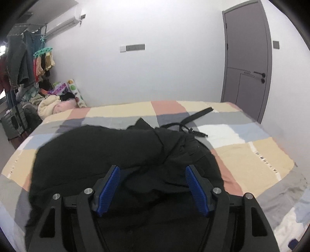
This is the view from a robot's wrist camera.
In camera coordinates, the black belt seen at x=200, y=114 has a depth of 0.63 m.
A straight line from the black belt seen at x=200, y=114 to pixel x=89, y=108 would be 0.78 m long.
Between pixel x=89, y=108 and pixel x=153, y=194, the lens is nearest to pixel x=153, y=194.
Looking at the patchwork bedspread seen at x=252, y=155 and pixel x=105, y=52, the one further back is pixel x=105, y=52.
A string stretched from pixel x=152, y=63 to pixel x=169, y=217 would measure 1.69 m.
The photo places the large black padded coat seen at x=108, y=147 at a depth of 0.18 m.
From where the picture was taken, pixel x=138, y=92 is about 1.66 m away.
